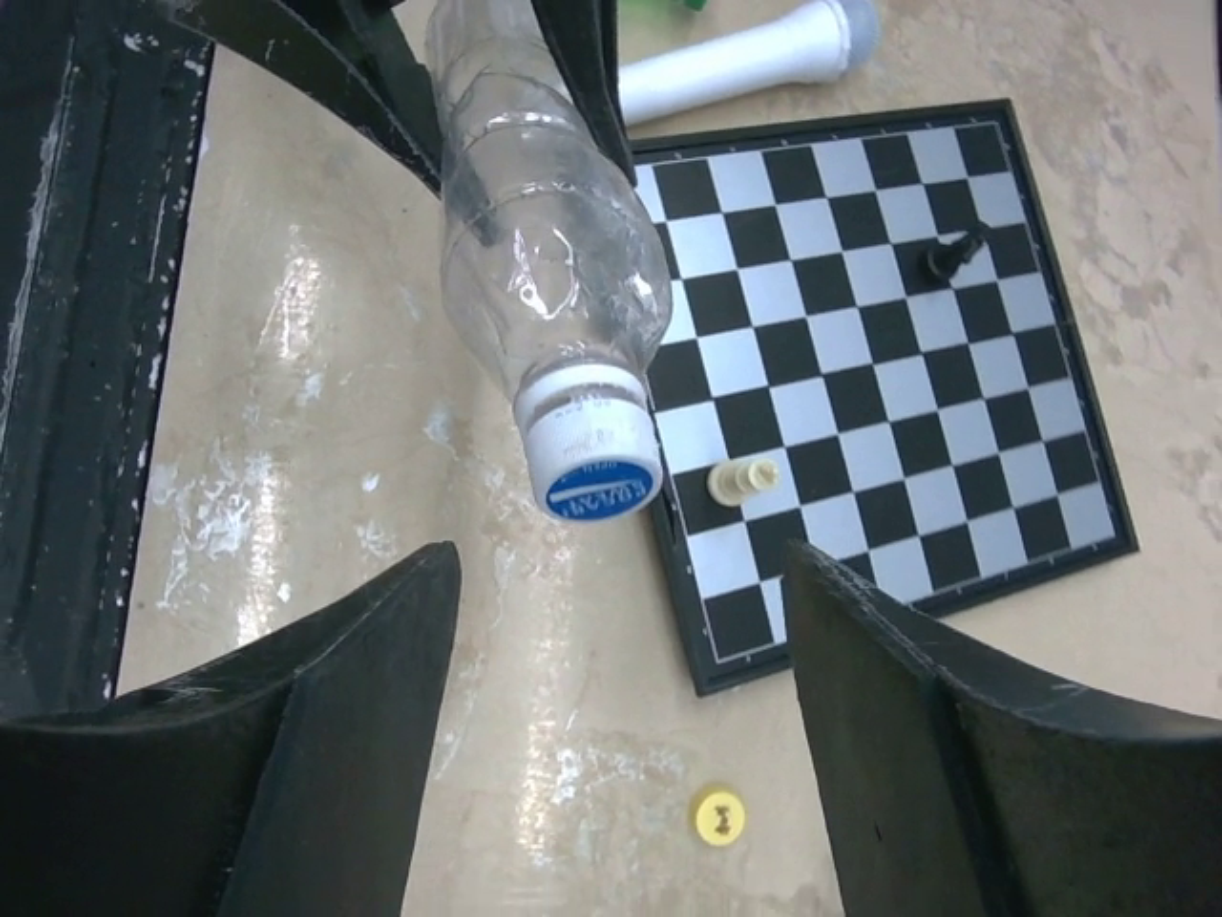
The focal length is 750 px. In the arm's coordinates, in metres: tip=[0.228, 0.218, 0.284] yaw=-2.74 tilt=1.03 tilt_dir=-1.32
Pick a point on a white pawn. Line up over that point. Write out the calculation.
White pawn: at (739, 478)
Going straight down, the gripper lands at: (502, 568)
Error right in the picture ≈ 0.114 m
Error up in the picture ≈ 0.045 m
Picture right, in the arm's axes = (cos(yaw), sin(yaw)) = (cos(-2.74), sin(-2.74)) = (-0.920, -0.391)
Picture up, in the arm's axes = (-sin(yaw), cos(yaw)) = (0.391, -0.920)
Move = error right * picture right + error up * picture up = 0.114 * (-0.920, -0.391) + 0.045 * (0.391, -0.920) = (-0.087, -0.086) m
Target = tip + move = (0.228, 0.218) + (-0.087, -0.086) = (0.141, 0.132) m
Length of the move = sqrt((-0.087)^2 + (-0.086)^2) = 0.122 m
Lined up before moving (within 0.02 m)? 0.122 >= 0.02, so no
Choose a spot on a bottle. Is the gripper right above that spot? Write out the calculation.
Bottle: at (554, 262)
Going straight down, the gripper lands at: (502, 568)
Error right in the picture ≈ -0.011 m (measured in the arm's xy plane; from this camera angle, the point appears right of the landing spot)
Error up in the picture ≈ 0.070 m
Picture right, in the arm's axes = (cos(yaw), sin(yaw)) = (cos(-2.74), sin(-2.74)) = (-0.920, -0.391)
Picture up, in the arm's axes = (-sin(yaw), cos(yaw)) = (0.391, -0.920)
Move = error right * picture right + error up * picture up = -0.011 * (-0.920, -0.391) + 0.070 * (0.391, -0.920) = (0.037, -0.060) m
Target = tip + move = (0.228, 0.218) + (0.037, -0.060) = (0.265, 0.158) m
Length of the move = sqrt(0.037^2 + (-0.060)^2) = 0.070 m
Lined up (within 0.02 m)? 0.070 >= 0.02, so no
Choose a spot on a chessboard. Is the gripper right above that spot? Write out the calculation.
Chessboard: at (923, 409)
Going straight down, the gripper lands at: (502, 568)
Error right in the picture ≈ 0.251 m
Error up in the picture ≈ 0.095 m
Picture right, in the arm's axes = (cos(yaw), sin(yaw)) = (cos(-2.74), sin(-2.74)) = (-0.920, -0.391)
Picture up, in the arm's axes = (-sin(yaw), cos(yaw)) = (0.391, -0.920)
Move = error right * picture right + error up * picture up = 0.251 * (-0.920, -0.391) + 0.095 * (0.391, -0.920) = (-0.194, -0.186) m
Target = tip + move = (0.228, 0.218) + (-0.194, -0.186) = (0.034, 0.032) m
Length of the move = sqrt((-0.194)^2 + (-0.186)^2) = 0.269 m
Lined up (within 0.02 m)? 0.269 >= 0.02, so no
